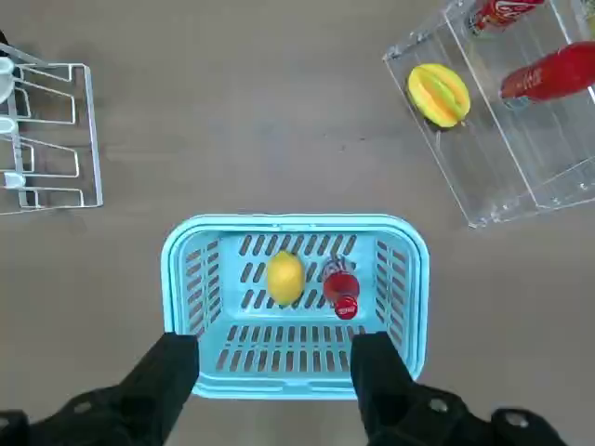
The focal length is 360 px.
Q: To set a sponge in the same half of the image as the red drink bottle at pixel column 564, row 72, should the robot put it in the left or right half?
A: right
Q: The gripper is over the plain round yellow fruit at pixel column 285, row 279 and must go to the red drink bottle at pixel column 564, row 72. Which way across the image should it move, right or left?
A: right
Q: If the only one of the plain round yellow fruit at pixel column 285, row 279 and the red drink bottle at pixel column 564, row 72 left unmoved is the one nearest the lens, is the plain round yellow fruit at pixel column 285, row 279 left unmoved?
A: no
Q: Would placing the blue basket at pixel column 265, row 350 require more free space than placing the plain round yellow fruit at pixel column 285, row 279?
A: yes
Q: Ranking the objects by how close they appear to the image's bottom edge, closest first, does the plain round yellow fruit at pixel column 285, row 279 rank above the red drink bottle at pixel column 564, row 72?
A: yes
